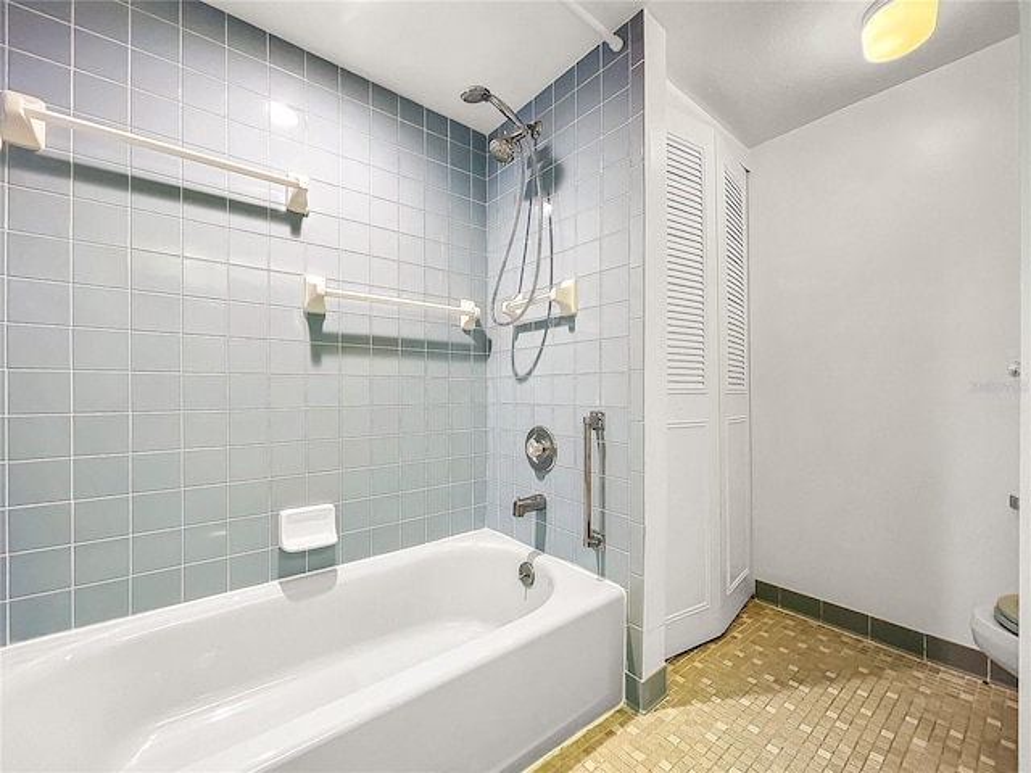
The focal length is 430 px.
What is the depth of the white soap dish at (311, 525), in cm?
155.1
